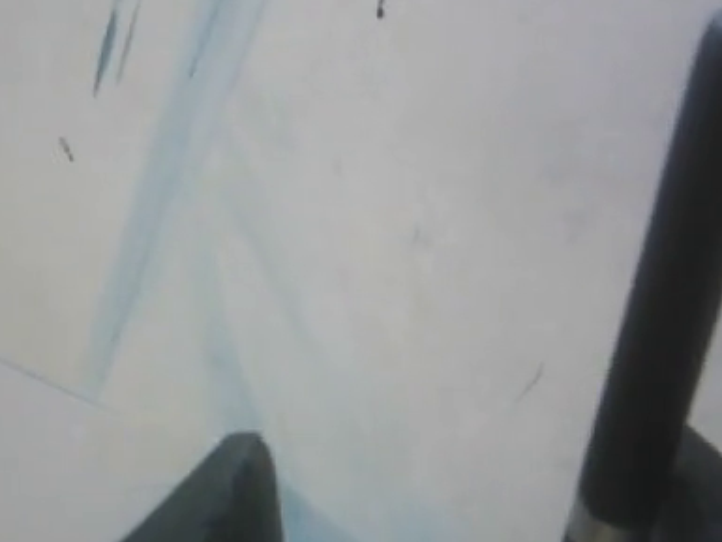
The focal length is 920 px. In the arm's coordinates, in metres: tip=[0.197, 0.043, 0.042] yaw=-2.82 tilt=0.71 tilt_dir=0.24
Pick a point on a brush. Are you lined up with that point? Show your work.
Brush: at (664, 329)
Where the gripper would land, going straight down: (586, 421)
Gap right in the image ≈ 0.028 m
Gap up in the image ≈ 0.035 m
Image right, in the arm's axes = (cos(yaw), sin(yaw)) = (cos(-2.82), sin(-2.82)) = (-0.949, -0.316)
Image up, in the arm's axes = (-sin(yaw), cos(yaw)) = (0.316, -0.949)
Move = gap right × image right + gap up × image up = 0.028 × (-0.949, -0.316) + 0.035 × (0.316, -0.949) = (-0.016, -0.042) m
New position = tip + move = (0.197, 0.043) + (-0.016, -0.042) = (0.181, 0.001) m
Length of the move = √((-0.016)² + (-0.042)²) = 0.045 m
Lined up (within 0.02 m)? 0.045 ≥ 0.02, so no
